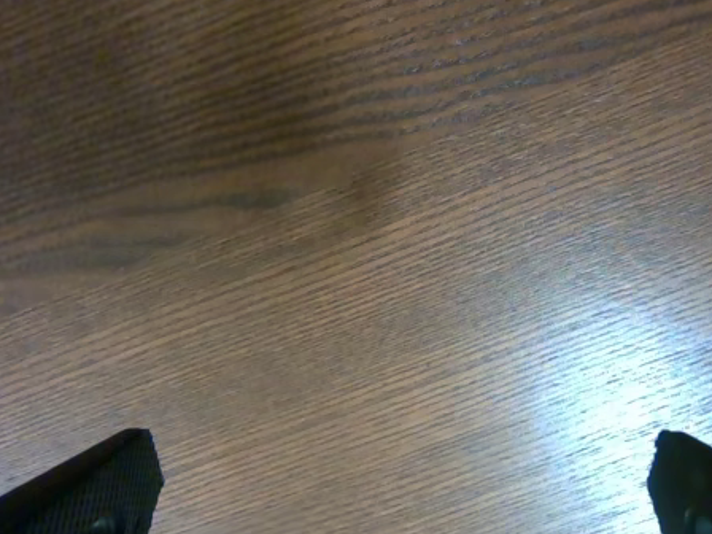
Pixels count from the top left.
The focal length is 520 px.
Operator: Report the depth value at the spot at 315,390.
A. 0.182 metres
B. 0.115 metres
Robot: A
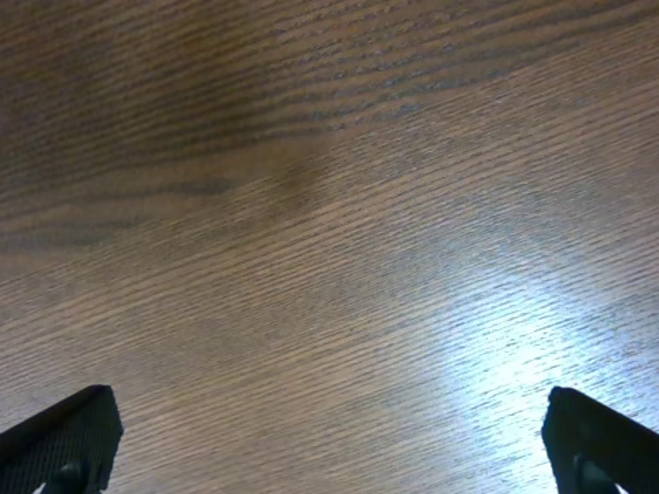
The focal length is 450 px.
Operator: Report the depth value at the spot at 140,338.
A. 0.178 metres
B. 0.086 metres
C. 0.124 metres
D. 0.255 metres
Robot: A
